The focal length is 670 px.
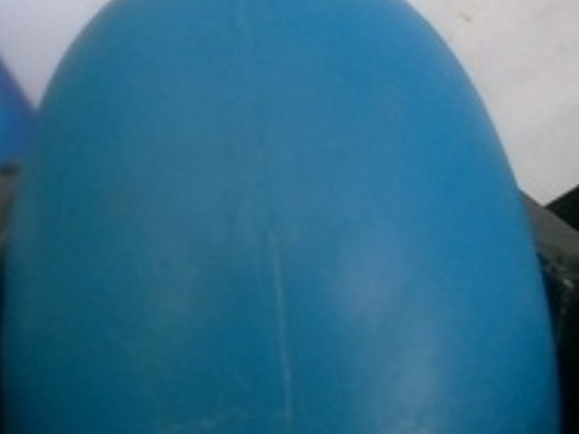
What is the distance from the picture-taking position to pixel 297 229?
0.069 meters

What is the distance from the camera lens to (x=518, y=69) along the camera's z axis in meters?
0.409

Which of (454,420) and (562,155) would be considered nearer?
(454,420)

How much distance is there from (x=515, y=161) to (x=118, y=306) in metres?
0.389

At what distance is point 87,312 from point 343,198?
0.094 ft

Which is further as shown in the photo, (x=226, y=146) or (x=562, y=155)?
(x=562, y=155)

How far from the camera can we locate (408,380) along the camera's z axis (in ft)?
0.216

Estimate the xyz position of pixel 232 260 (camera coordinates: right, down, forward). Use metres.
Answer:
(-0.006, 0.004, 0.067)

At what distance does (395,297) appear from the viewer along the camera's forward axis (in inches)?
2.68

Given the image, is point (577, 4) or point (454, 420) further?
point (577, 4)

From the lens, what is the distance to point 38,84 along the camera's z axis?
1.257 feet

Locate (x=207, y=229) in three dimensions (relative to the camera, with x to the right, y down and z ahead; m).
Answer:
(-0.009, 0.001, 0.068)

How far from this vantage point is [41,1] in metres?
0.371

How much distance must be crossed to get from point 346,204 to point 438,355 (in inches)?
0.67

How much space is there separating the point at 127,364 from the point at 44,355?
0.010 metres

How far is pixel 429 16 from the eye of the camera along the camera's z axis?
1.302 ft

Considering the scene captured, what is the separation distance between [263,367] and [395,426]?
13 millimetres

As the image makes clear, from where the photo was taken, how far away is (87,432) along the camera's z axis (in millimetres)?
64

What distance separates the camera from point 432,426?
0.066 metres

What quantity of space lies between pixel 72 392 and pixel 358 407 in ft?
0.091

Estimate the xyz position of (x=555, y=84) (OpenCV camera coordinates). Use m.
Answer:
(0.151, -0.078, 0.414)
